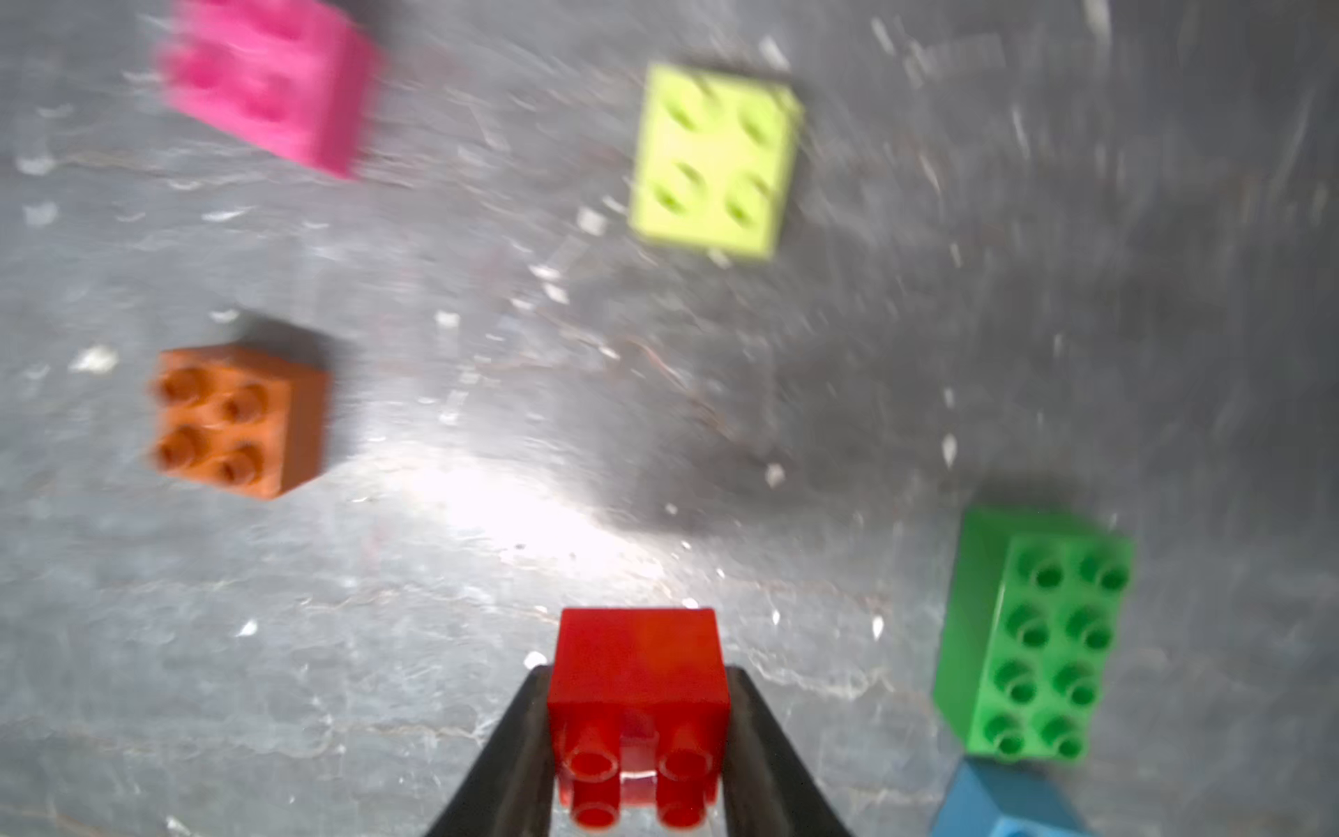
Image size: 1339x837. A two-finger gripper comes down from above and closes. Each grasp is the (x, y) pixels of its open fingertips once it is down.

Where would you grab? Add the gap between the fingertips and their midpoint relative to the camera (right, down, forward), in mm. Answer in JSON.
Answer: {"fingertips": [[603, 163], [811, 199]], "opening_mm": 54, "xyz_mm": [16, -57, 120]}

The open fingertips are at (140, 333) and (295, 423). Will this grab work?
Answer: No

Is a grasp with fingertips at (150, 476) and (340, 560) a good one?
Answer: No

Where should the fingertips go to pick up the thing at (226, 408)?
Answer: [[176, 313], [268, 518]]

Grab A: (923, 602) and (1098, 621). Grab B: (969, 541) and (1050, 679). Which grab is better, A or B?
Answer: A

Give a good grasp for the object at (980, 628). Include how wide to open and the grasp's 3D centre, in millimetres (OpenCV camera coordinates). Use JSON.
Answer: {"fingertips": [[960, 747], [1090, 479]], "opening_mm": 89, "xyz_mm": [115, 58, 143]}

